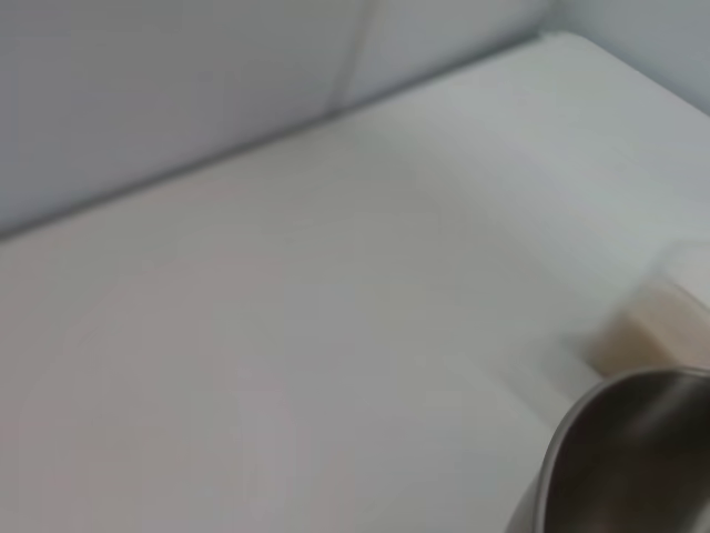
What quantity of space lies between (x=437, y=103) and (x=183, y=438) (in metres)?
0.348

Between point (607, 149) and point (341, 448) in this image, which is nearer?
point (341, 448)

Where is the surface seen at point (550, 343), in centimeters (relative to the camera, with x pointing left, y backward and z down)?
(-11.6, -38.7, 4.2)

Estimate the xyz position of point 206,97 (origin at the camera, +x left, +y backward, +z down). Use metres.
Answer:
(0.076, -0.366, -0.093)

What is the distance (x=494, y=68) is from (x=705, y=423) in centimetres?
40.1

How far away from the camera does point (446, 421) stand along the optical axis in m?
0.329

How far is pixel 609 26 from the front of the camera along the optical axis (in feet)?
2.362

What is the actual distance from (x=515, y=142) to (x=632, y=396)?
0.289m

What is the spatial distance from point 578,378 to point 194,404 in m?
0.209

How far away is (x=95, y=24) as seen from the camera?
0.937 ft

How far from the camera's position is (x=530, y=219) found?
0.463 meters

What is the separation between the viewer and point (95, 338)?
1.000 ft

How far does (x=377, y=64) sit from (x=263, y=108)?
4.34 inches

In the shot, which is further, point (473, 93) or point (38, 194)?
point (473, 93)

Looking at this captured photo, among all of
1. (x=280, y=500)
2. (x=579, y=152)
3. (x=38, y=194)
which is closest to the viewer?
(x=280, y=500)

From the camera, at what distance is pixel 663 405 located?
0.926 ft

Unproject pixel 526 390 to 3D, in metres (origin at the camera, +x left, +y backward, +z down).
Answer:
(-0.094, -0.357, 0.064)

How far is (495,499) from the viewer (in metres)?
0.308

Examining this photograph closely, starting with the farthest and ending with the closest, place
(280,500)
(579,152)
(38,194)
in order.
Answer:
1. (579,152)
2. (38,194)
3. (280,500)

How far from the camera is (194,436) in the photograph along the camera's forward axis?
0.939ft

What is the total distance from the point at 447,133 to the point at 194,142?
204 mm

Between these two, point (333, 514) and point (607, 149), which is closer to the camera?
point (333, 514)

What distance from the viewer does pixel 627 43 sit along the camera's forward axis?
71.6 centimetres
